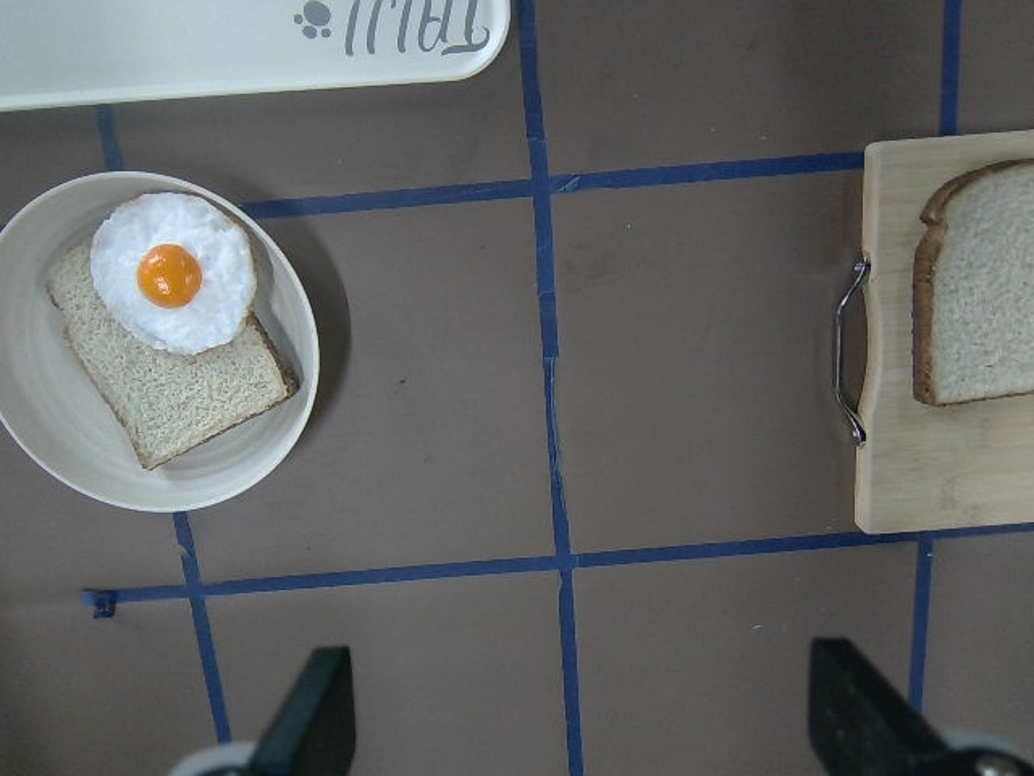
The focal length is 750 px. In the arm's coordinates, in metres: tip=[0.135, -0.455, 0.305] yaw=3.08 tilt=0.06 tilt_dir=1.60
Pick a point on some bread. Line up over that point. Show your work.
Bread: at (975, 254)
Where the gripper would land: (537, 394)
Error right in the image ≈ 0.246 m
Error up in the image ≈ 0.081 m
Image right, in the arm's axes = (cos(yaw), sin(yaw)) = (cos(3.08), sin(3.08)) = (-0.998, 0.062)
Image up, in the arm's axes = (-sin(yaw), cos(yaw)) = (-0.062, -0.998)
Move = error right * image right + error up * image up = 0.246 * (-0.998, 0.062) + 0.081 * (-0.062, -0.998) = (-0.251, -0.066) m
New position = tip + move = (0.135, -0.455) + (-0.251, -0.066) = (-0.116, -0.521) m
Length of the move = sqrt((-0.251)^2 + (-0.066)^2) = 0.260 m
Lined up before moving (within 0.02 m)? 0.260 >= 0.02, so no
